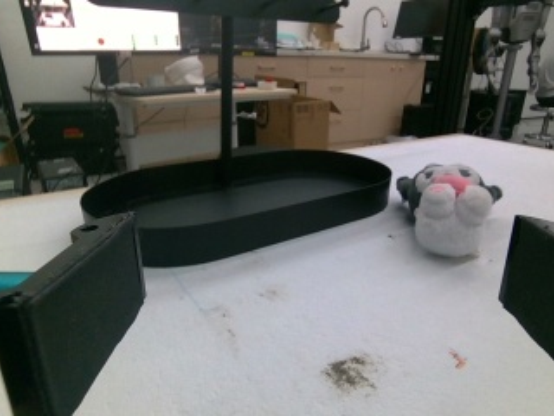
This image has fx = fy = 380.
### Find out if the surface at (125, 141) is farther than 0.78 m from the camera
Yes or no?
yes

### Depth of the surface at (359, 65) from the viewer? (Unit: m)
3.08

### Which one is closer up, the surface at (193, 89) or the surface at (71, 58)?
surface at (193, 89)

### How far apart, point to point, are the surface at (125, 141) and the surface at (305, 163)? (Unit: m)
1.52

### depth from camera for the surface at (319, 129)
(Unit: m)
2.41

